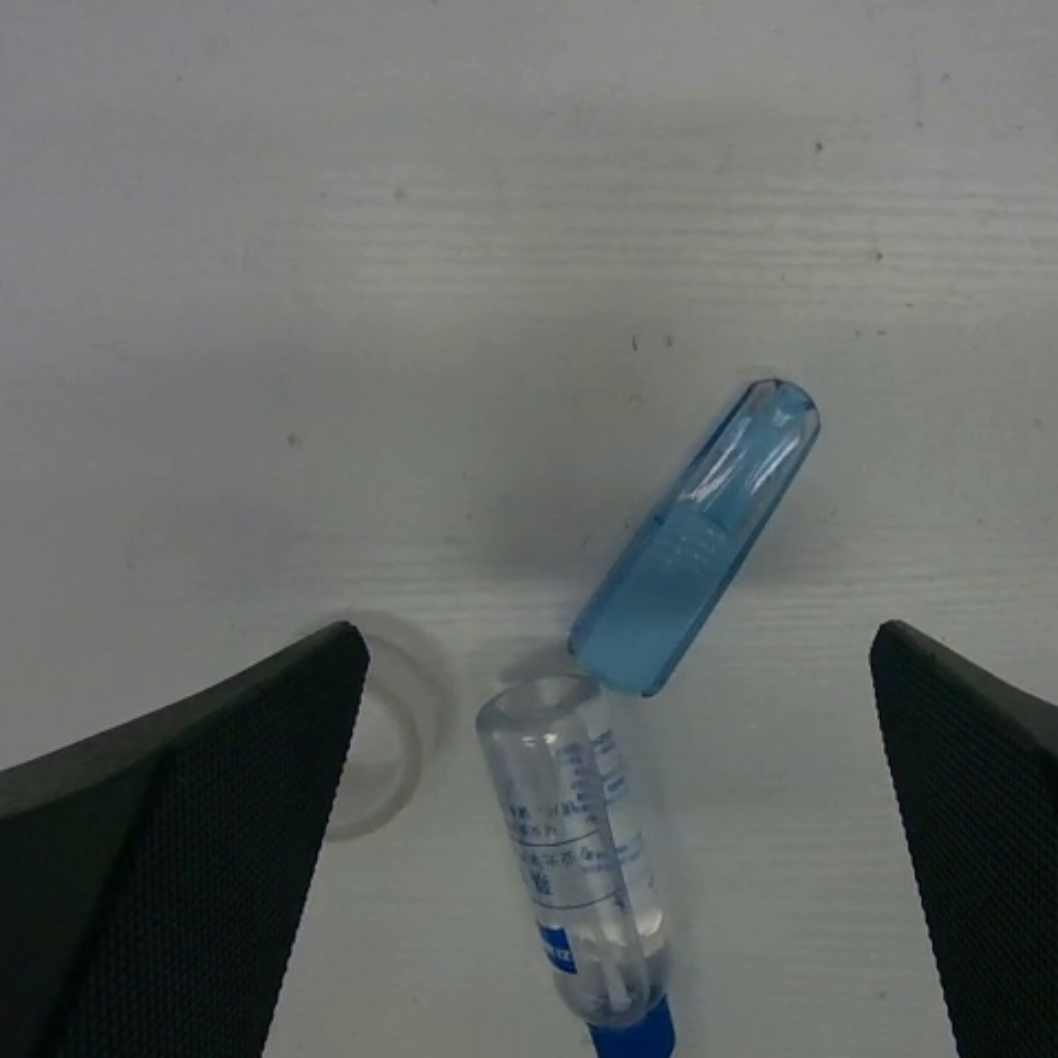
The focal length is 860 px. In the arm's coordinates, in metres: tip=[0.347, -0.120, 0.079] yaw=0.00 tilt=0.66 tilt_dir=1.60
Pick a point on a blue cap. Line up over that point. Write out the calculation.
Blue cap: pixel (649, 607)
Where the gripper would land: (622, 596)
Offset right in the picture: about 0.006 m
Offset up in the picture: about -0.002 m
Picture right, in the arm's axes = (cos(yaw), sin(yaw)) = (cos(0.00), sin(0.00)) = (1.000, 0.000)
Picture up, in the arm's axes = (-sin(yaw), cos(yaw)) = (0.000, 1.000)
Move = offset right * picture right + offset up * picture up = 0.006 * (1.000, 0.000) + (-0.002) * (0.000, 1.000) = (0.006, -0.002) m
New position = tip + move = (0.347, -0.120) + (0.006, -0.002) = (0.353, -0.122) m
Distance to move = sqrt(0.006^2 + (-0.002)^2) = 0.006 m
Lined up already (within 0.02 m)? 0.006 < 0.02, so yes
